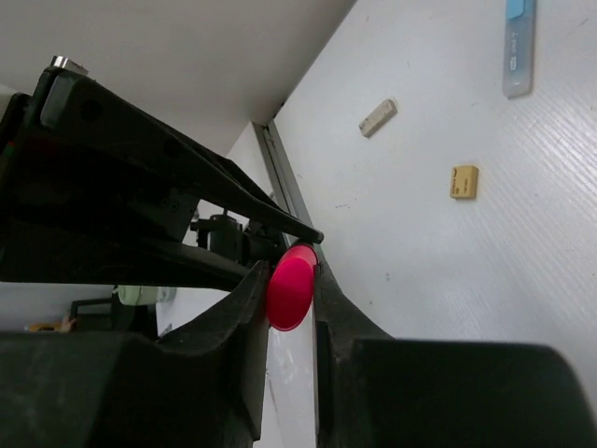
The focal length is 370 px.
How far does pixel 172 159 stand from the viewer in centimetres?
14.9

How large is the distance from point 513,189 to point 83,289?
2.760m

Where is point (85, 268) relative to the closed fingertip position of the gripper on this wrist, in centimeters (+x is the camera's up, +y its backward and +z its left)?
(0.1, 0.9, 8.0)

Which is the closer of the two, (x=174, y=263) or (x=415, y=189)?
(x=174, y=263)

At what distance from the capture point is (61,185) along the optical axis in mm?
139

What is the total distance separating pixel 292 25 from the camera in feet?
2.010

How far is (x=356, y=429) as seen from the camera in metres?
0.042

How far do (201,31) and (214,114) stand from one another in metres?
0.165

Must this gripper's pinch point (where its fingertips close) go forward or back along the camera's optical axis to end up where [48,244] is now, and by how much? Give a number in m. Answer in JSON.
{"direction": "back", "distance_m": 0.020}

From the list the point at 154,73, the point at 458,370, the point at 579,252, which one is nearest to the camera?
the point at 458,370

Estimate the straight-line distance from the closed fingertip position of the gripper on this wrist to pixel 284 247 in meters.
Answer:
0.451

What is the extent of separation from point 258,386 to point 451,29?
1.472 ft

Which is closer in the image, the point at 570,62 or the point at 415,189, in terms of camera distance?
the point at 570,62

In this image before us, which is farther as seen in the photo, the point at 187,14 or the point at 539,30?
the point at 187,14

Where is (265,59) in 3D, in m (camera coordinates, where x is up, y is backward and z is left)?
(0.288, -0.649, 0.074)

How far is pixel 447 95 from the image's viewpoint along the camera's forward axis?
410mm

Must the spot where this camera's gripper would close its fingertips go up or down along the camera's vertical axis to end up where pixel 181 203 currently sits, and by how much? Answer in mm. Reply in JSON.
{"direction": "up", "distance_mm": 29}

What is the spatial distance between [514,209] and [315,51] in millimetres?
473

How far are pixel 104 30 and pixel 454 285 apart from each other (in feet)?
1.951

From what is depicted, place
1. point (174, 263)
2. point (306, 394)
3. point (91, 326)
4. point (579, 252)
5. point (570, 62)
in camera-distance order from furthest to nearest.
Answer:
point (91, 326) > point (306, 394) > point (570, 62) > point (579, 252) > point (174, 263)

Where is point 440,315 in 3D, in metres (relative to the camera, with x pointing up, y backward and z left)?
(-0.097, -0.378, -0.139)

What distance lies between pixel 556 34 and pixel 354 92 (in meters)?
0.257

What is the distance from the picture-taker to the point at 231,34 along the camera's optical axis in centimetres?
59.6

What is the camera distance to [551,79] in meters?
0.329

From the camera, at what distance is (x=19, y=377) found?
0.105 ft

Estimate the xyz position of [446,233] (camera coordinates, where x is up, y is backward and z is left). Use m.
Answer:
(-0.013, -0.387, -0.148)

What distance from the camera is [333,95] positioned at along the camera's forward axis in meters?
0.566
